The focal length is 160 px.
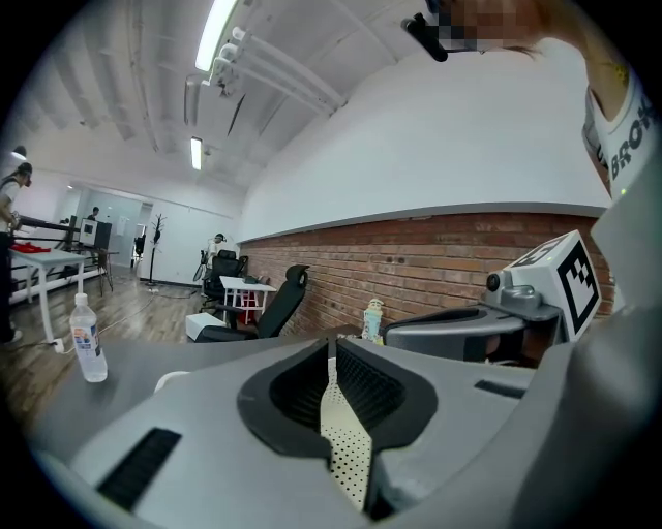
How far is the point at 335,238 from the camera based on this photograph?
1217mm

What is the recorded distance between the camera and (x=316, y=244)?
1396 mm

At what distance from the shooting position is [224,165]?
3071mm

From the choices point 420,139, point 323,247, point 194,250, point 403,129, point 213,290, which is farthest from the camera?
point 194,250

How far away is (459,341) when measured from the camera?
8.3 centimetres

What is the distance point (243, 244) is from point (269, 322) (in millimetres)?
3432

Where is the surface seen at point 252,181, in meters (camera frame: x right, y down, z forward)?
(-2.159, -2.238, 3.743)

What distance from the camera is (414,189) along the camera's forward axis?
662 mm

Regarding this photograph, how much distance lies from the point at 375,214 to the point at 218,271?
2.947m

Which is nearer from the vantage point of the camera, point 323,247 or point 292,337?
point 292,337

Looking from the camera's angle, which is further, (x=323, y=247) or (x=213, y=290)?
(x=213, y=290)

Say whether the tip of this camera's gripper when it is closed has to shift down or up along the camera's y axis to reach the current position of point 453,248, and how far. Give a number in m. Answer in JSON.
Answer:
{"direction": "up", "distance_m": 0.120}

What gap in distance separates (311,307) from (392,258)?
0.802 meters

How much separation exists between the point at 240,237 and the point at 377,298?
386.3 cm

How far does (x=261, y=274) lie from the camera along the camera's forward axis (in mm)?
2384

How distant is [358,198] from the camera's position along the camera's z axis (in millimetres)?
918

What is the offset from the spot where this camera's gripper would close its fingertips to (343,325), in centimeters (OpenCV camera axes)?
(7.0, 35.0, 83.9)

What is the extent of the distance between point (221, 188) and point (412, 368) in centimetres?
535.4

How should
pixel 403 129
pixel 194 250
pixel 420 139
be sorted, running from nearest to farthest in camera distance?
pixel 420 139, pixel 403 129, pixel 194 250

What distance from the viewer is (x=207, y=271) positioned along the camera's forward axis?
2892mm

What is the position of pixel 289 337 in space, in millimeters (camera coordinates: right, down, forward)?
(-202, 356, 687)

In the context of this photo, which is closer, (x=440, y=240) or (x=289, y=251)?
(x=440, y=240)

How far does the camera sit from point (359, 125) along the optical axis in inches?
39.82

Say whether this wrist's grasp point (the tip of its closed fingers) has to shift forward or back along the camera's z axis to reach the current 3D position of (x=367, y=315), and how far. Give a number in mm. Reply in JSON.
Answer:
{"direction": "forward", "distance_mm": 646}

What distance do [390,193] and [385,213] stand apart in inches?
4.34

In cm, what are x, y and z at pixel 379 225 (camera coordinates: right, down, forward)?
(29.8, -23.3, 94.5)

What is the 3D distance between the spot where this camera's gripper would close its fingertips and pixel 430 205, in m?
0.719
